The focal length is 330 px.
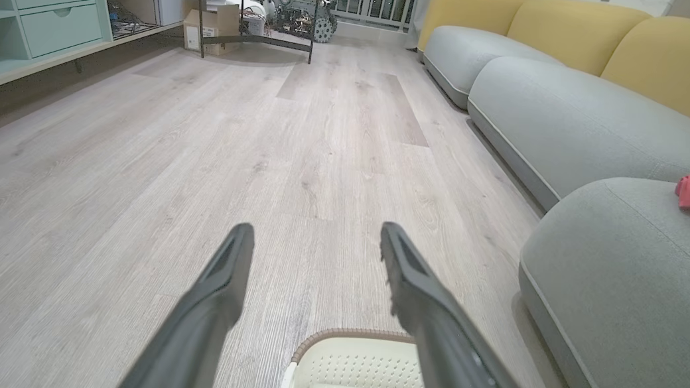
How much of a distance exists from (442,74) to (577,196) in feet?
5.785

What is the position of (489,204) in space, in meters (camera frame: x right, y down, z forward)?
(0.483, 0.035, 1.118)

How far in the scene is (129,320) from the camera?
0.553m

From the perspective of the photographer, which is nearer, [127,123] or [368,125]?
[127,123]

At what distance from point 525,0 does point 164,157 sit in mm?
2860

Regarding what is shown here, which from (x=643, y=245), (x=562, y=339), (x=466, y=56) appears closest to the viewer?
(x=643, y=245)

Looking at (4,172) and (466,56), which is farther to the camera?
(466,56)

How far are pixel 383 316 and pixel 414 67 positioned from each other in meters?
2.513

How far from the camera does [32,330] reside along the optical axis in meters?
0.502

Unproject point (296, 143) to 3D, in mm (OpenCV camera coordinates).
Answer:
(-186, -194, 1232)

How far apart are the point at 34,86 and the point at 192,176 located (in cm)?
100.7

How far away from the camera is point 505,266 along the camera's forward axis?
2.847 ft

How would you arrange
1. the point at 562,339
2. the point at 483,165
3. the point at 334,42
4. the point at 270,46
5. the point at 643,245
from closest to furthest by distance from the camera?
1. the point at 643,245
2. the point at 562,339
3. the point at 483,165
4. the point at 270,46
5. the point at 334,42

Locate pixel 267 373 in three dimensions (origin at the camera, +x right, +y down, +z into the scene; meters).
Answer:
(-0.129, 0.300, 0.530)

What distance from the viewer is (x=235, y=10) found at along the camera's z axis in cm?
208.0

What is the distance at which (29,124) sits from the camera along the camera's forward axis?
39.84 inches

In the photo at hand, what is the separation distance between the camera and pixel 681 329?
395 millimetres

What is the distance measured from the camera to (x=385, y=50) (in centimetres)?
321.2

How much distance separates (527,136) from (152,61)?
75.69 inches

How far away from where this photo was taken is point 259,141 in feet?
3.895

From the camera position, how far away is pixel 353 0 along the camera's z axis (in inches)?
140.94

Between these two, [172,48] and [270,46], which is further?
[270,46]

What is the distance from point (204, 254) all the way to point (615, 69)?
2001mm
